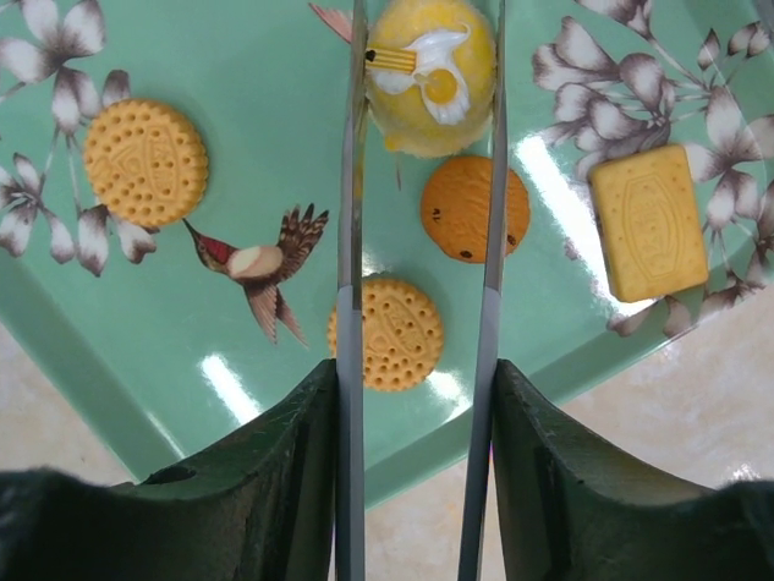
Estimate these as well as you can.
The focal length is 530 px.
Were the orange biscuit at <143, 146> exchanged with an item placed at the very middle of the picture, in which direction, left or right, would the item be carried?
Answer: Left
If you read the photo like a line of English text, does the green floral tray at <633, 76> come after or before the middle?
Answer: After
If you covered the left half of this photo with your hand, would most of the green floral tray at <633, 76> still be visible?
Answer: Yes
